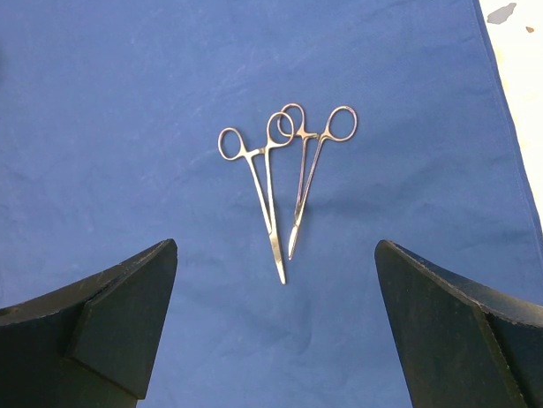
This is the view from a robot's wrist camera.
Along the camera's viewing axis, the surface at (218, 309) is 30.7 cm out.
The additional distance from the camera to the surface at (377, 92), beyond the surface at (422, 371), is 16.1 cm.
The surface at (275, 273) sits 28.9 cm from the camera.
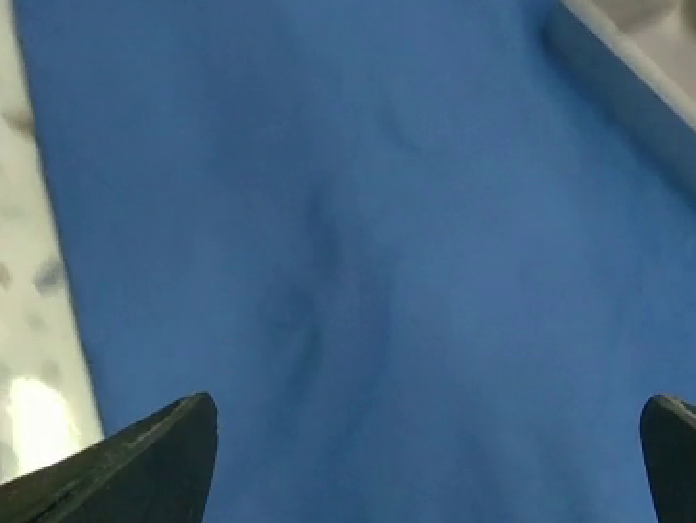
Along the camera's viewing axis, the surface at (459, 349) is 31.3 cm out.
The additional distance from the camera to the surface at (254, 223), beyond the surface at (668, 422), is 21.1 cm.
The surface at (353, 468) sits 28.3 cm from the camera.
